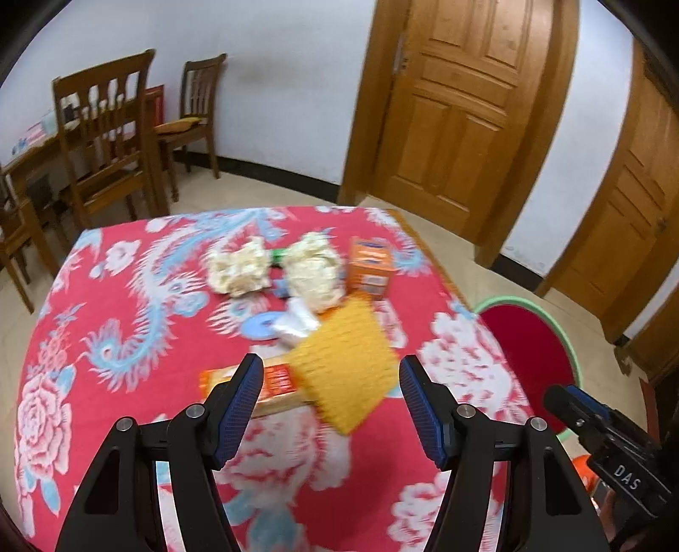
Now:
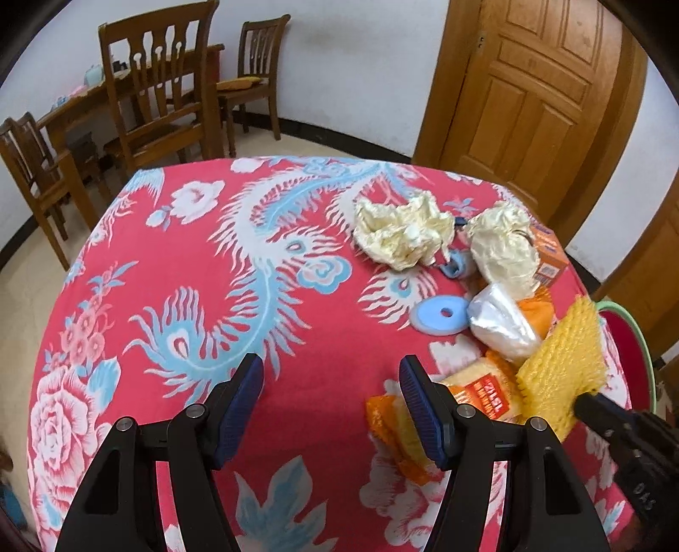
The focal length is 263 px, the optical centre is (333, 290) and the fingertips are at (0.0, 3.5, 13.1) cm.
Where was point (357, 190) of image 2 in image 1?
[228, 238]
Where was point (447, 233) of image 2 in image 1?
[263, 266]
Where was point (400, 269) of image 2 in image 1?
[236, 296]
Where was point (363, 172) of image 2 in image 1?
[239, 220]
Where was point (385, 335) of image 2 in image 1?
[221, 341]
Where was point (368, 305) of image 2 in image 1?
[213, 323]
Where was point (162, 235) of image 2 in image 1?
[99, 284]
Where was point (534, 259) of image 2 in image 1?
[324, 275]
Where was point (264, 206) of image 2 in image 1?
[162, 259]
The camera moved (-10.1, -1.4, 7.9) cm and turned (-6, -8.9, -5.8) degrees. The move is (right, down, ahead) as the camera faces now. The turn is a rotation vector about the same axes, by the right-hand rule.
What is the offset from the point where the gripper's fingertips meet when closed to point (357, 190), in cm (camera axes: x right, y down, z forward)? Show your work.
Match in image 1: (228, 238)
Lens distortion: too large to triangulate
Depth ≈ 24.9 cm
Right of the camera ≈ 2.4 cm
Down from the camera ≈ -10.0 cm
Offset = (right, down, depth) − fingertips = (2.4, -10.0, 24.9) − (0.0, 3.5, 13.1) = (2.4, -13.5, 11.8) cm
If I closed now, would that point be between the fingertips? no
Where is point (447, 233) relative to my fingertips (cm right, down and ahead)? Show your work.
Match in image 1: (263, 266)
Lens distortion: too large to triangulate
Depth ≈ 16.5 cm
Right of the camera ≈ 7.8 cm
Down from the camera ≈ -3.9 cm
Offset = (right, down, depth) − fingertips = (7.8, -3.9, 16.5) − (0.0, 3.5, 13.1) = (7.8, -7.4, 3.4) cm
If I closed now, would that point be between the fingertips? no
